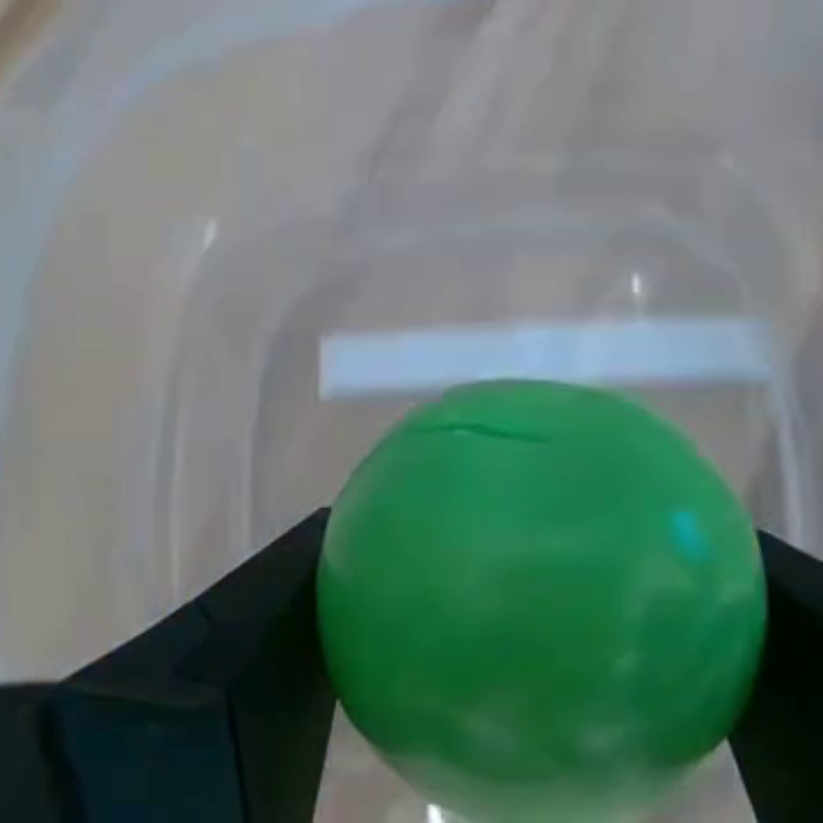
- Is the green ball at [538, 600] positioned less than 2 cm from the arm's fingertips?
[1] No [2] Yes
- 1
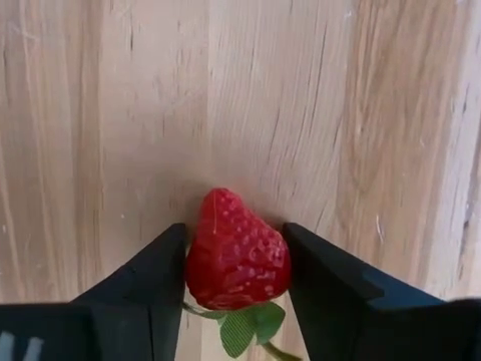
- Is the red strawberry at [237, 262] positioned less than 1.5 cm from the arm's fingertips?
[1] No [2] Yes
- 1
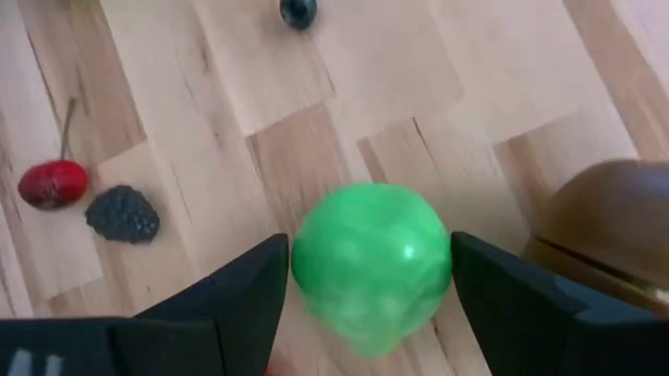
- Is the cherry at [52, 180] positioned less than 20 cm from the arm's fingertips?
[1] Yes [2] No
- 1
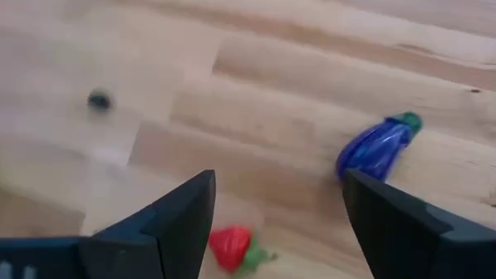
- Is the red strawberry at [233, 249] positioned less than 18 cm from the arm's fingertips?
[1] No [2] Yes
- 2
